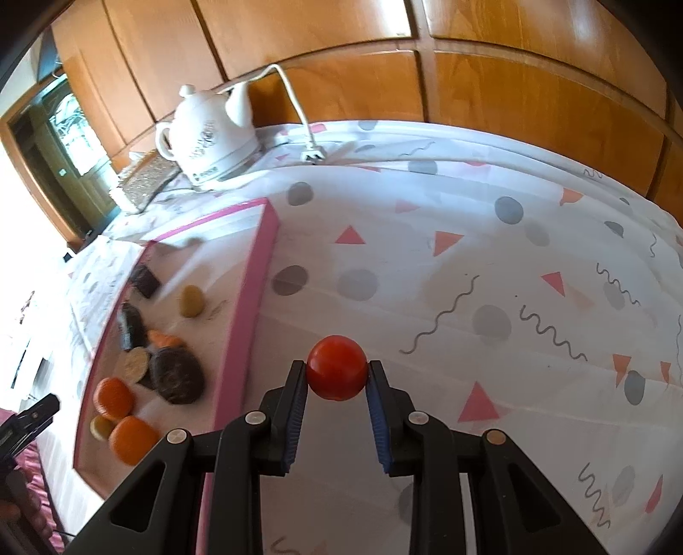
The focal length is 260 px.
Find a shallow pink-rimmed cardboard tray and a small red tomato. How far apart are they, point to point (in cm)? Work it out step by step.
Shallow pink-rimmed cardboard tray: at (221, 253), depth: about 25.4 cm
Small red tomato: at (337, 363), depth: about 10.8 cm
Offset across the image: about 14.1 cm
Depth offset = 25.4 - 10.8 = 14.6 cm
Total distance = sqrt(offset across the image^2 + depth offset^2) = sqrt(14.1^2 + 14.6^2) = 20.3 cm
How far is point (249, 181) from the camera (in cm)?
29.5
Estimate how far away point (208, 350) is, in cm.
18.6
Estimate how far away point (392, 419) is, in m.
0.077
